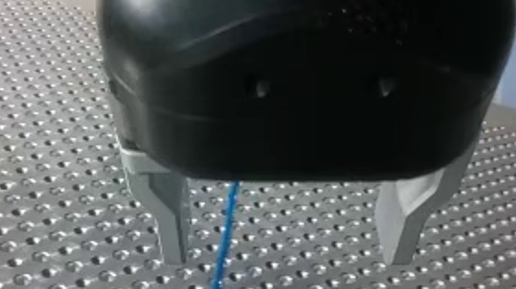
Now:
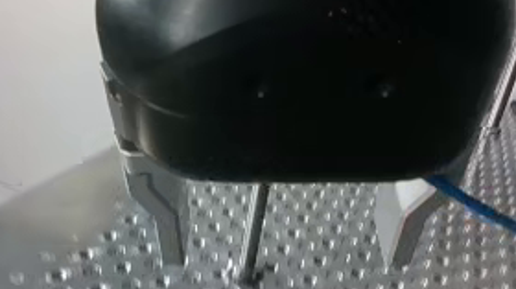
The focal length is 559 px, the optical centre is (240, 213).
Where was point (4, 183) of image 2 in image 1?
out of view
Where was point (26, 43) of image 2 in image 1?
out of view
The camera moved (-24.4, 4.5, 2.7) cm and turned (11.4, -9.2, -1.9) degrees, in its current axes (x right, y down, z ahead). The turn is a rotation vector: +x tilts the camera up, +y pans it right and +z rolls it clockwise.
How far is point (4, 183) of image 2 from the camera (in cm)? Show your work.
Same point in image 1: out of view, so can't triangulate
Depth by eye ≈ 169.2 cm
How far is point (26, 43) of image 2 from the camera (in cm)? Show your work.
Same point in image 1: out of view, so can't triangulate
Depth by eye ≈ 146.1 cm
